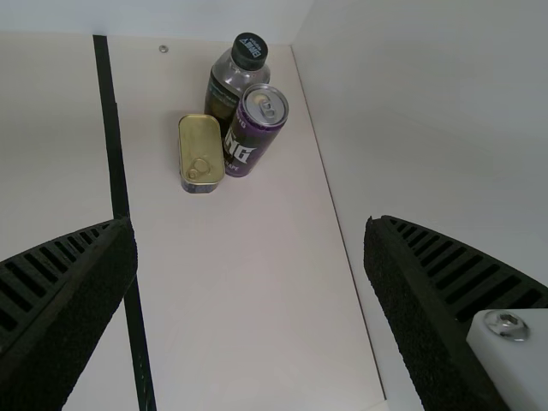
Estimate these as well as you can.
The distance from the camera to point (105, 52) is 49.0 cm.
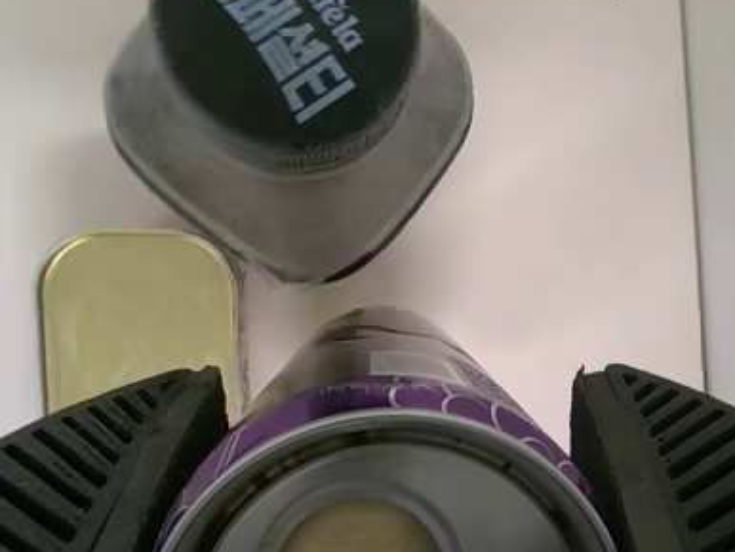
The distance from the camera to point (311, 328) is 27.5 cm.
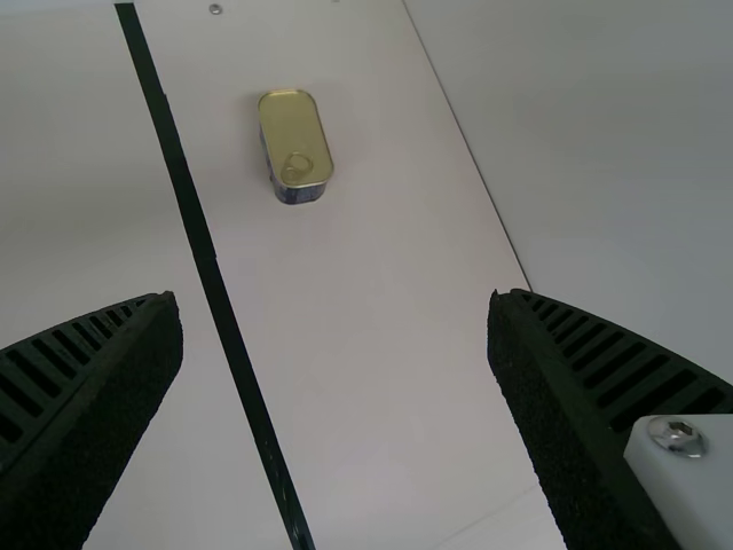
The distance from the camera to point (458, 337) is 45.4 cm.
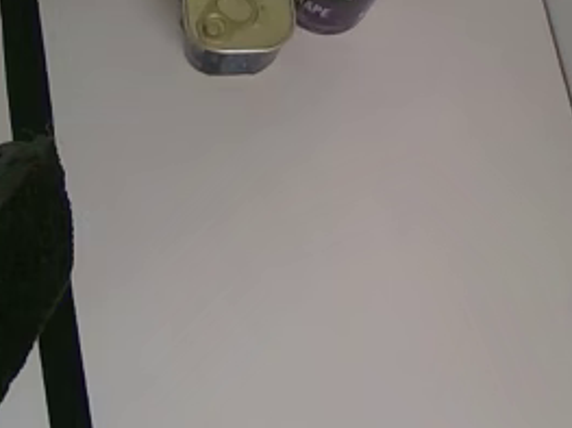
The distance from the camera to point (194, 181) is 46.6 cm.
